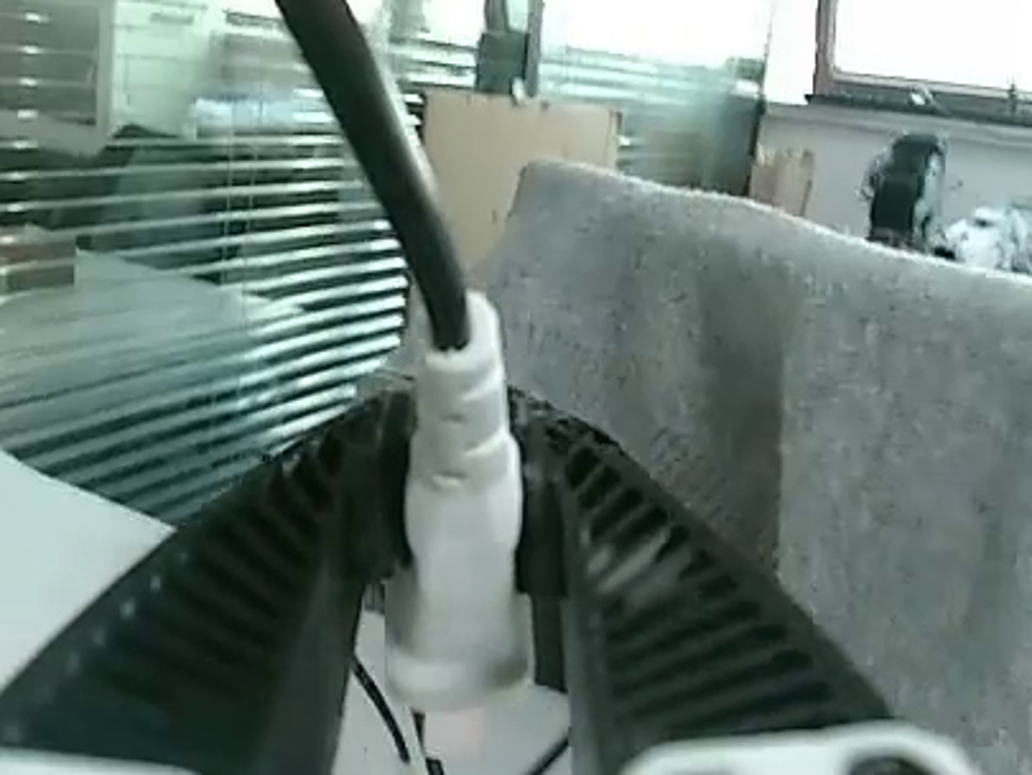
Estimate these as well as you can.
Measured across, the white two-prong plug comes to 1 centimeter.
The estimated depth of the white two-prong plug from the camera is 12 centimeters.
